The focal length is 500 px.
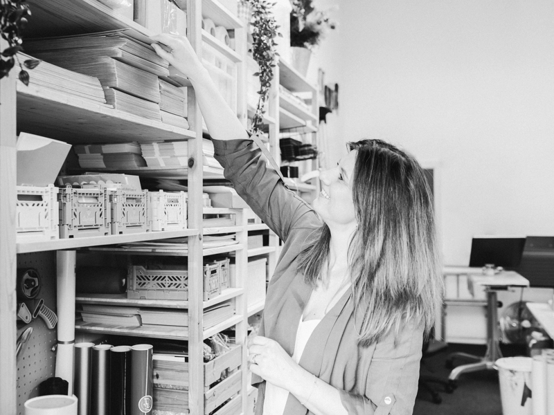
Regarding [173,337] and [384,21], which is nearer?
[173,337]

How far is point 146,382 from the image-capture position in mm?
1397

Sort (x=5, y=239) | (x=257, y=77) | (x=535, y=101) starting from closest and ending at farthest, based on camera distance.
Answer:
(x=5, y=239)
(x=257, y=77)
(x=535, y=101)

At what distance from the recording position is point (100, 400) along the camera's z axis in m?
1.33

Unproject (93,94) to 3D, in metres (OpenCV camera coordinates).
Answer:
(-0.41, -0.25, 1.12)

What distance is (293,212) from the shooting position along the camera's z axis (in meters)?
1.62

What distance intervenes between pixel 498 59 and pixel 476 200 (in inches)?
63.7

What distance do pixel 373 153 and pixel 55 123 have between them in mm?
825

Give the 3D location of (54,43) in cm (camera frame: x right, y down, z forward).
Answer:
(-55, -41, 123)

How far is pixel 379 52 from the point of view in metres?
6.11

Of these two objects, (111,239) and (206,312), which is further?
(206,312)

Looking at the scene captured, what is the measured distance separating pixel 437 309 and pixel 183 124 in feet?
3.05

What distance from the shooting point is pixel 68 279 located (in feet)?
4.34

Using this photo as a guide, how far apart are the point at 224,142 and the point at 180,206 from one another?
0.23m

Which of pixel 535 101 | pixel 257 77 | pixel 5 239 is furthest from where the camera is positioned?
pixel 535 101

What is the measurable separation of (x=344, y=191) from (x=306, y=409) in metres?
0.58

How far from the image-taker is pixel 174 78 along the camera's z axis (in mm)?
1479

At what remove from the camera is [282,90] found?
288cm

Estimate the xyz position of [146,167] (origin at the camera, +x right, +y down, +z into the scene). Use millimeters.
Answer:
(-403, -123, 1538)

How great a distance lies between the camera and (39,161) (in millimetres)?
1042

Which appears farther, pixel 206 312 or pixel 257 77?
pixel 257 77

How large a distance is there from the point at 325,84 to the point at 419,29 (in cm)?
175

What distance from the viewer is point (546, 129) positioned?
221 inches
